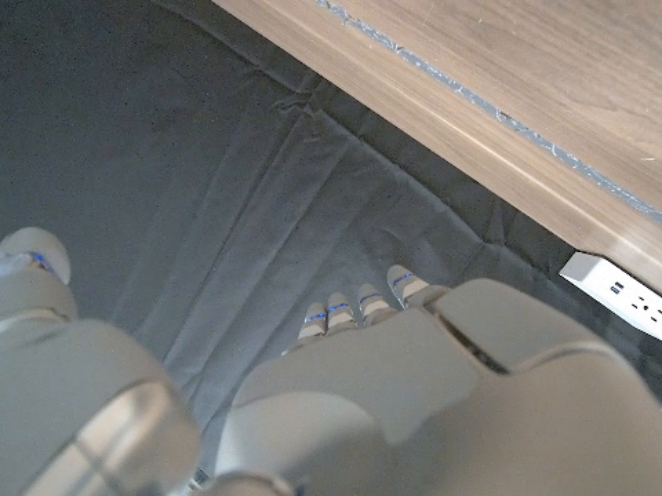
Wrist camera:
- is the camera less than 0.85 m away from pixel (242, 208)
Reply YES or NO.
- YES.
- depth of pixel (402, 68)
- 32.3 cm.
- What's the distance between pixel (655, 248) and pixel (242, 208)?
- 62.0 cm.
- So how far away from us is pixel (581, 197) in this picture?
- 33.2 cm.
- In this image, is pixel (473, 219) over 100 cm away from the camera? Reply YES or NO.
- NO.
